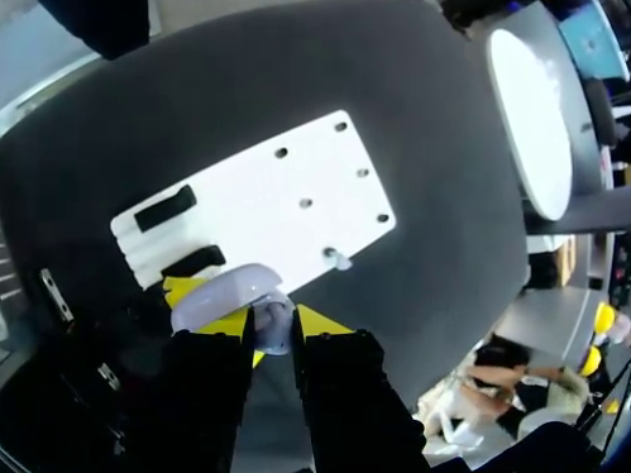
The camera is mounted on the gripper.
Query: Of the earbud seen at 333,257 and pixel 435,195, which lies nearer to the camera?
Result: earbud seen at 333,257
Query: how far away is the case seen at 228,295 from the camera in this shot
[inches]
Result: 3.4
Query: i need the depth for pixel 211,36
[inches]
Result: 9.3
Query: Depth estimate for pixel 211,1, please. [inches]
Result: 32.4
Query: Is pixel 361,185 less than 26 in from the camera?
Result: Yes.
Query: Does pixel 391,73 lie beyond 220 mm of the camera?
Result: Yes.
